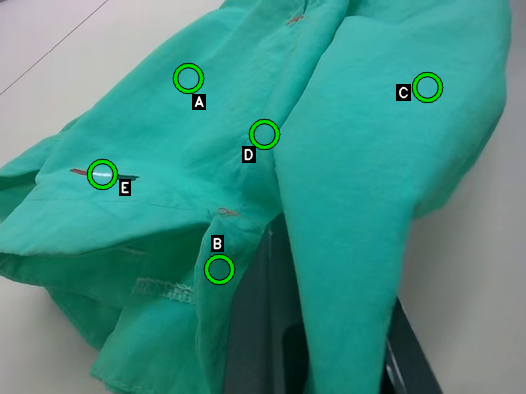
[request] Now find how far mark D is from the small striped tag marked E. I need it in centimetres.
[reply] roughly 7.0 cm
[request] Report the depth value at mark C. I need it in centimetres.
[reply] I'd estimate 7.2 cm.
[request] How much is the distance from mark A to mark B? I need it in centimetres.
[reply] About 11.2 cm.
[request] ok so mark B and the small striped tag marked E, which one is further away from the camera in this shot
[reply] It would be the small striped tag marked E.
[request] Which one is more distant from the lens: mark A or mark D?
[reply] Mark A is the farther one.
